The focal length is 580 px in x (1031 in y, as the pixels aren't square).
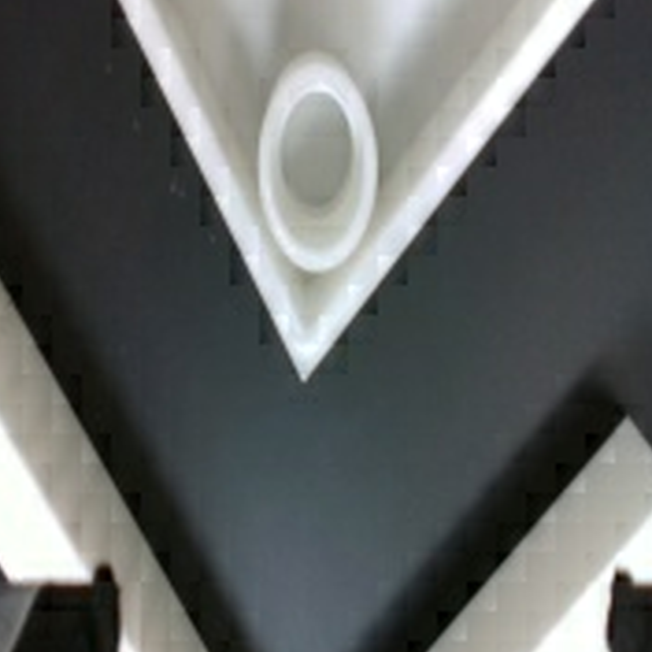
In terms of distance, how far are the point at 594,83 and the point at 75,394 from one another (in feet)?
0.588

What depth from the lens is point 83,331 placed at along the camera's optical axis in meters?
0.194

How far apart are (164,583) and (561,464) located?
143 mm

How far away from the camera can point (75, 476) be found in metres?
0.192

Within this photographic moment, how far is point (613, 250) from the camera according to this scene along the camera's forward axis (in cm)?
19.6

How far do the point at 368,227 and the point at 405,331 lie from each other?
0.035 metres

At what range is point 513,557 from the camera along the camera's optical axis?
21.0 cm

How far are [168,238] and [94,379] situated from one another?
38 mm

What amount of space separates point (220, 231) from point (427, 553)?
9.8 cm

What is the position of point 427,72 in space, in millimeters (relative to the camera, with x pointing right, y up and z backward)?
(32, 45, -183)

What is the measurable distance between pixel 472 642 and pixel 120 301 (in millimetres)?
135

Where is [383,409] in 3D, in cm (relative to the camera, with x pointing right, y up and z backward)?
(2.0, -1.6, -20.3)

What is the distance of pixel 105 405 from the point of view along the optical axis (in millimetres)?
199

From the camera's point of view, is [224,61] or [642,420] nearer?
[224,61]

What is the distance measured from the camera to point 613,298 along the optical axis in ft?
0.654

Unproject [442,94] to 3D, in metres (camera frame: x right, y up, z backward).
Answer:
(0.037, 0.041, -0.185)

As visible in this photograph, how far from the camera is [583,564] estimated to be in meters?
0.186

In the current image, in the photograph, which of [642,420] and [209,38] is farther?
[642,420]

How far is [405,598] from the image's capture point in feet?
0.709

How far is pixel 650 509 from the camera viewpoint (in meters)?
0.179
